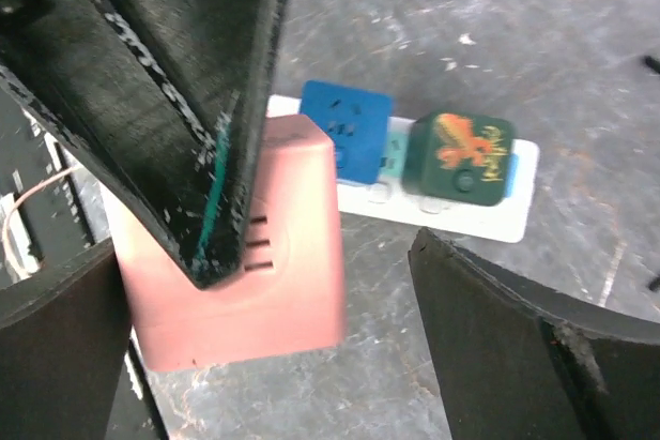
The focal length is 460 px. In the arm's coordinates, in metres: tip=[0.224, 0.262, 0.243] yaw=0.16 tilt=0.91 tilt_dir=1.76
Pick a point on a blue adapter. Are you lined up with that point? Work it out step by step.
Blue adapter: pixel (347, 116)
Where the gripper would land if lowered vertically: (277, 236)
Gap right in the picture ≈ 0.039 m
Gap up in the picture ≈ 0.064 m
Picture right, in the arm's axes = (cos(yaw), sin(yaw)) = (cos(0.16), sin(0.16)) = (0.987, 0.159)
Picture up, in the arm's axes = (-sin(yaw), cos(yaw)) = (-0.159, 0.987)
Move = gap right · picture right + gap up · picture up = 0.039 · (0.987, 0.159) + 0.064 · (-0.159, 0.987) = (0.028, 0.069) m
New position = tip + move = (0.224, 0.262) + (0.028, 0.069) = (0.252, 0.331) m
Length of the move = √(0.028² + 0.069²) = 0.074 m
Lined up (within 0.02 m)? 0.074 ≥ 0.02, so no
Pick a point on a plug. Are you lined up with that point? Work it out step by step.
Plug: pixel (259, 278)
Where the gripper would land if lowered vertically: (277, 236)
Gap right in the picture ≈ -0.003 m
Gap up in the picture ≈ -0.009 m
Picture right, in the arm's axes = (cos(yaw), sin(yaw)) = (cos(0.16), sin(0.16)) = (0.987, 0.159)
Picture up, in the arm's axes = (-sin(yaw), cos(yaw)) = (-0.159, 0.987)
Move = gap right · picture right + gap up · picture up = -0.003 · (0.987, 0.159) + (-0.009) · (-0.159, 0.987) = (-0.002, -0.009) m
New position = tip + move = (0.224, 0.262) + (-0.002, -0.009) = (0.222, 0.253) m
Length of the move = √((-0.002)² + (-0.009)²) = 0.009 m
Lined up (within 0.02 m)? 0.009 < 0.02, so yes
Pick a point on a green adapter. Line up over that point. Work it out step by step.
Green adapter: pixel (460, 156)
Where the gripper would land if lowered vertically: (277, 236)
Gap right in the picture ≈ 0.110 m
Gap up in the picture ≈ 0.038 m
Picture right, in the arm's axes = (cos(yaw), sin(yaw)) = (cos(0.16), sin(0.16)) = (0.987, 0.159)
Picture up, in the arm's axes = (-sin(yaw), cos(yaw)) = (-0.159, 0.987)
Move = gap right · picture right + gap up · picture up = 0.110 · (0.987, 0.159) + 0.038 · (-0.159, 0.987) = (0.103, 0.055) m
New position = tip + move = (0.224, 0.262) + (0.103, 0.055) = (0.327, 0.317) m
Length of the move = √(0.103² + 0.055²) = 0.117 m
Already lined up (within 0.02 m)? 0.117 ≥ 0.02, so no
